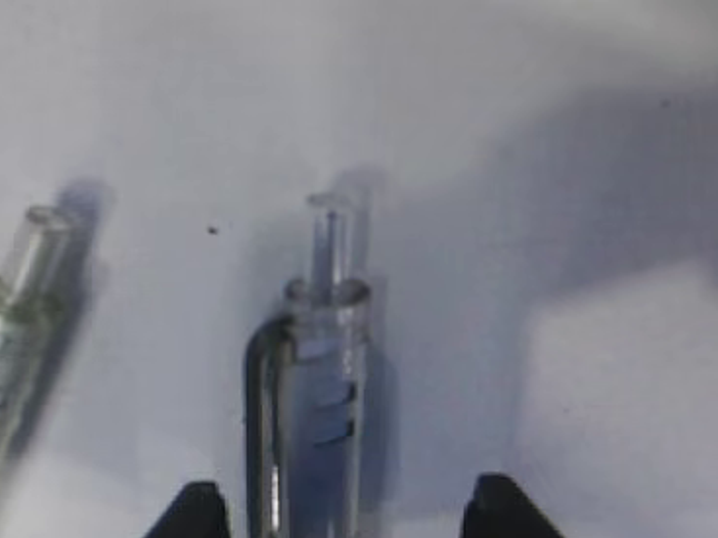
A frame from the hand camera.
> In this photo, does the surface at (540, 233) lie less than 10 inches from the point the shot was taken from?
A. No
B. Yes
B.
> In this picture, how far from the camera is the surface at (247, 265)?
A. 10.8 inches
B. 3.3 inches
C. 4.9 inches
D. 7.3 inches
C.
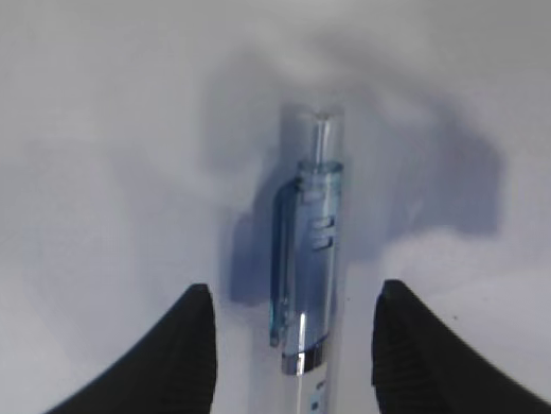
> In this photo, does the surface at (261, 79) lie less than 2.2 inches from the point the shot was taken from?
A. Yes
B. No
B.
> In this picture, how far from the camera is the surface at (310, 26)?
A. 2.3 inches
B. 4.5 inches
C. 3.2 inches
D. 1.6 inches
B.
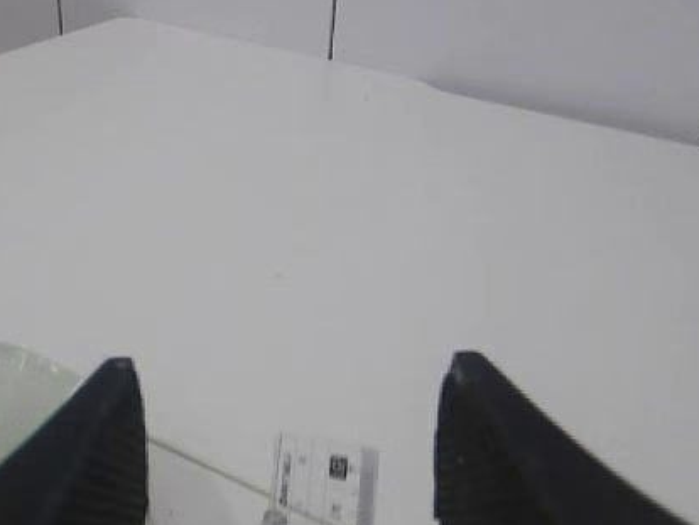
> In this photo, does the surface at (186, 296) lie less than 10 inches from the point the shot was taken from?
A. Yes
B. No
B.
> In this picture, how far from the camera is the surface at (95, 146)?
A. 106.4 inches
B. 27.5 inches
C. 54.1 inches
B.
